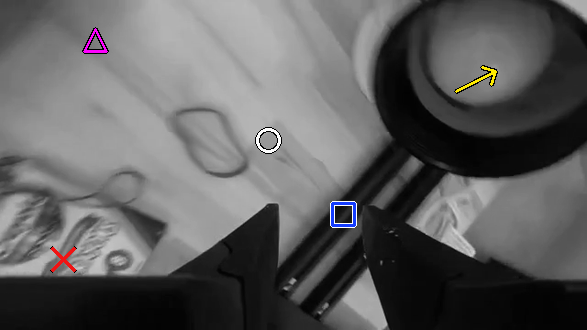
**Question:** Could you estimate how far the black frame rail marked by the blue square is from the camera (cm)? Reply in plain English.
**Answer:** About 30 cm.

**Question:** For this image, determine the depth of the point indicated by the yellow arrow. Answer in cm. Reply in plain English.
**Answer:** Looks like 15 cm.

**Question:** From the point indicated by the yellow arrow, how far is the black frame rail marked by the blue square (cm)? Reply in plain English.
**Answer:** They're about 18 cm apart.

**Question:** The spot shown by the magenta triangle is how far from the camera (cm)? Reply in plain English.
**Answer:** Estimated at 20 cm.

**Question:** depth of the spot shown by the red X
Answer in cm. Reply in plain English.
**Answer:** 21 cm or so.

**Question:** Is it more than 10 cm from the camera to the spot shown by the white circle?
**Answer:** yes

